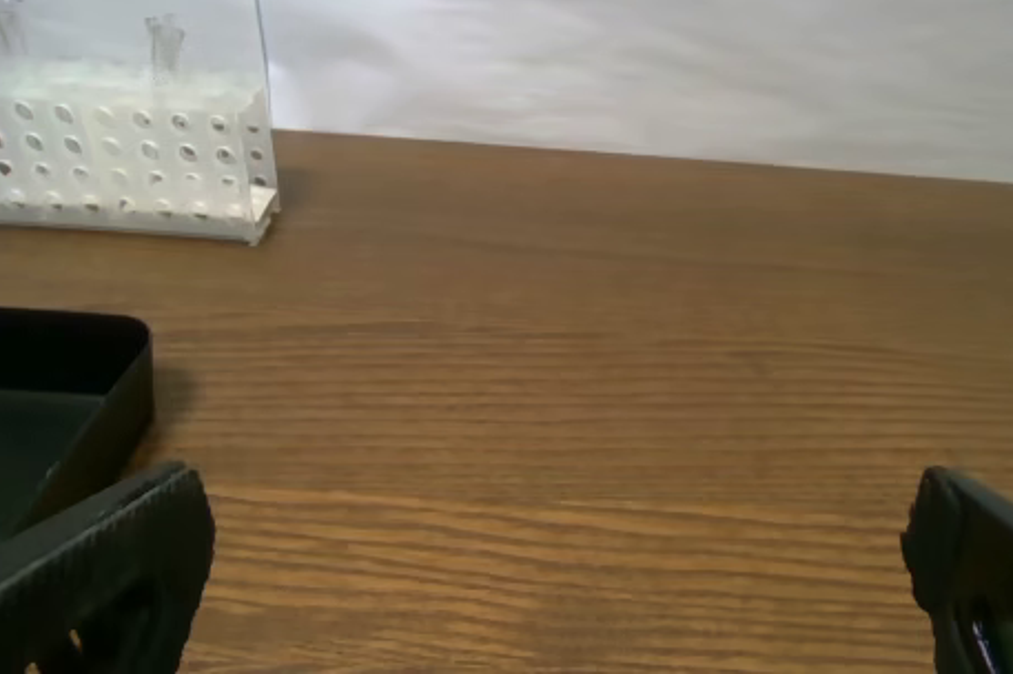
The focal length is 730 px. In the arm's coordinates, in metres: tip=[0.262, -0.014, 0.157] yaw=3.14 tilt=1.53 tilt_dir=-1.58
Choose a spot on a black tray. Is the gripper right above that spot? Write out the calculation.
Black tray: at (1, 393)
Going straight down, the gripper lands: below the picture
Error right in the picture: about -0.250 m
Error up in the picture: about 0.187 m
Picture right, in the arm's axes = (cos(yaw), sin(yaw)) = (cos(3.14), sin(3.14)) = (-1.000, 0.002)
Picture up, in the arm's axes = (-sin(yaw), cos(yaw)) = (-0.002, -1.000)
Move = error right * picture right + error up * picture up = -0.250 * (-1.000, 0.002) + 0.187 * (-0.002, -1.000) = (0.250, -0.188) m
Goal = tip + move = (0.262, -0.014) + (0.250, -0.188) = (0.512, -0.202) m
Length of the move = sqrt(0.250^2 + (-0.188)^2) = 0.313 m
Lined up (within 0.02 m)? 0.313 >= 0.02, so no
